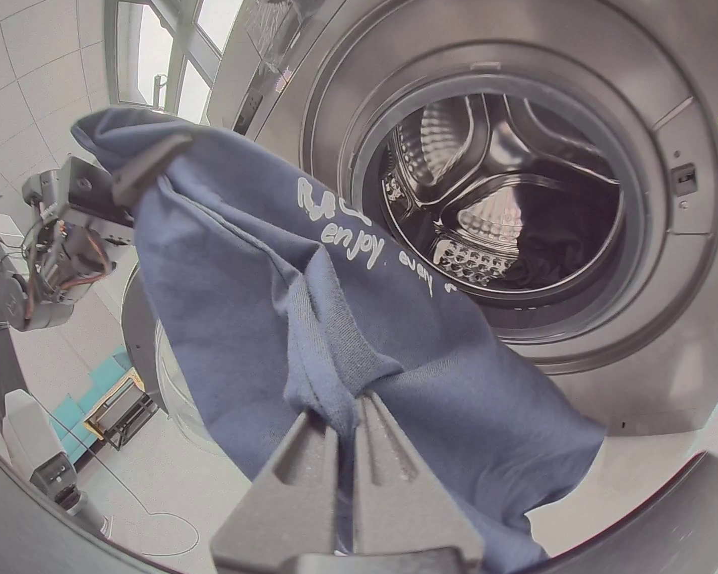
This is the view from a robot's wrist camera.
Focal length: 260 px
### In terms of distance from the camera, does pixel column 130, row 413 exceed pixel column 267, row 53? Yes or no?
yes

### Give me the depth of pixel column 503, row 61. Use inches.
5.0

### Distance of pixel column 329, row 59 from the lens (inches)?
7.3

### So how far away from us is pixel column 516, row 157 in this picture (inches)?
15.8

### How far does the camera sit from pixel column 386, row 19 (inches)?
5.5

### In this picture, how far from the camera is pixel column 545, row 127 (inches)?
13.3

